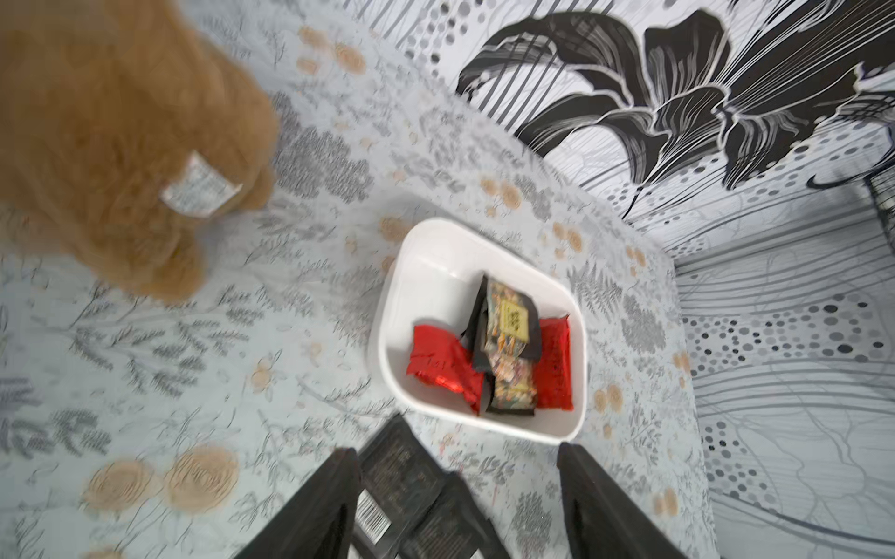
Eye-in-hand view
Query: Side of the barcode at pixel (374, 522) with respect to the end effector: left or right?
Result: left
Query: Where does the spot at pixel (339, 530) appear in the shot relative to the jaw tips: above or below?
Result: below
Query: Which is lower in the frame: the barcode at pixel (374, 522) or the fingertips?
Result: the barcode at pixel (374, 522)
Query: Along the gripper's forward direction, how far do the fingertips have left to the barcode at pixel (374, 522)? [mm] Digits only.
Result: 82
